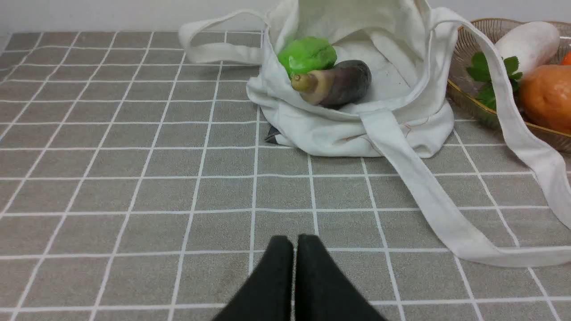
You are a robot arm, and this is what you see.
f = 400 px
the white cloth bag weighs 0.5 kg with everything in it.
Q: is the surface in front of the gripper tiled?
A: yes, it's covered in square tiles with pale lines between them.
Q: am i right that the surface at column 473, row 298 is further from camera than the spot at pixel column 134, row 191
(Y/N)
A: N
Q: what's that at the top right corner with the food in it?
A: it's a brown basket.
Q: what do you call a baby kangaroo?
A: a joey
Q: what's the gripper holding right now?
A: nothing, it's empty
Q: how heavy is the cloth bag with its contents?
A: it weighs 0.5 kg with everything in it.
